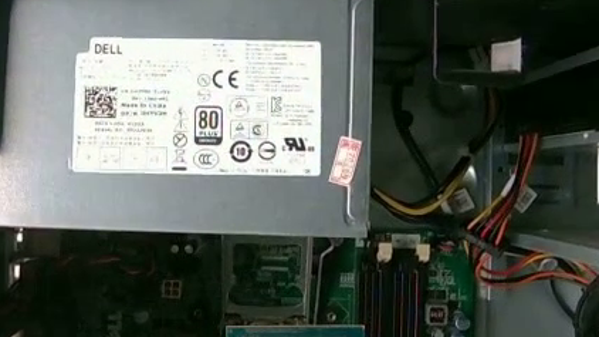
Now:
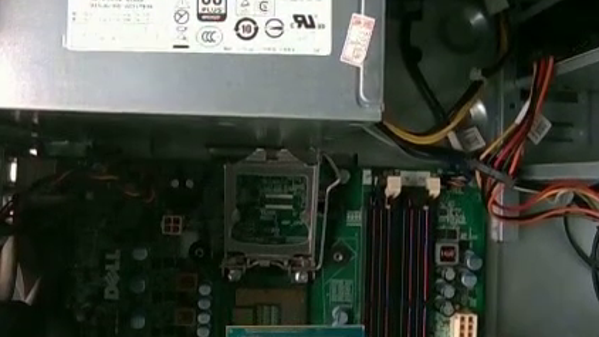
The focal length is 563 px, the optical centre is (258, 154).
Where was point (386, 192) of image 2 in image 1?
[378, 257]
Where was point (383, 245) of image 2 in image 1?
[375, 306]
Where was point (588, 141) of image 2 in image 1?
[574, 202]
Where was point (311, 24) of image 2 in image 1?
[301, 147]
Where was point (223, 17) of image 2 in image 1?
[219, 140]
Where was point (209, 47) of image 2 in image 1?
[206, 169]
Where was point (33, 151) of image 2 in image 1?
hidden
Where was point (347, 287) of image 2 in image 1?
out of view
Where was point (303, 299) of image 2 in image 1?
out of view
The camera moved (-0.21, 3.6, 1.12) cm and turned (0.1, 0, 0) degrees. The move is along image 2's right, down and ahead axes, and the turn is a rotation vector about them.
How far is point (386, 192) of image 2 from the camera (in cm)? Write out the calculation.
In image 1: (378, 257)
Lens distortion: small
Corrected for the turn = (378, 257) rotated by (-0.1, 0, 0) degrees = (378, 258)
Shift in y = 258 - 192 = 66 px
Pixels from centre = 258 - 154 = 104 px
Depth = (focal length * move down - pixels from centre * move ahead) / shift = (563 * 3.6 - 104 * 1.12) / 66 = (2026.8 - 116.48) / 66 = 1910.32 / 66 = 28.9 cm
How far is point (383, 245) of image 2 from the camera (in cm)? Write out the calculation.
In image 1: (375, 306)
Lens distortion: small
Corrected for the turn = (375, 306) rotated by (-0.1, 0, 0) degrees = (375, 307)
Shift in y = 307 - 245 = 62 px
Pixels from centre = 307 - 154 = 153 px
Depth = (focal length * move down - pixels from centre * move ahead) / shift = (563 * 3.6 - 153 * 1.12) / 62 = (2026.8 - 171.36) / 62 = 1855.44 / 62 = 29.9 cm
